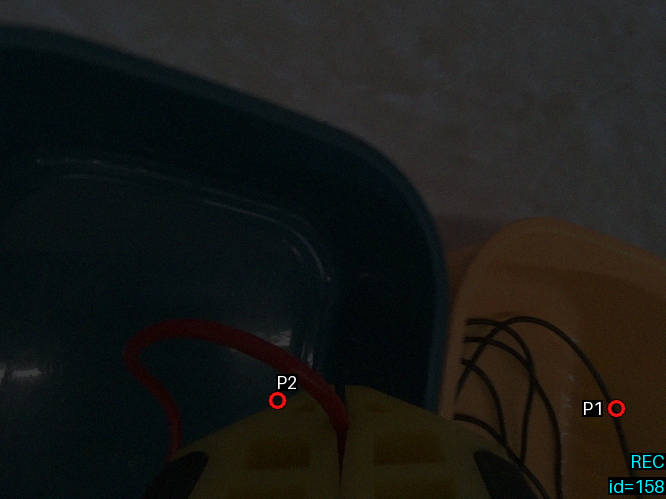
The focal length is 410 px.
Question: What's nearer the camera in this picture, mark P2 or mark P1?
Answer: Mark P2

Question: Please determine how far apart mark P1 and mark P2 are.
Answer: 0.191 metres

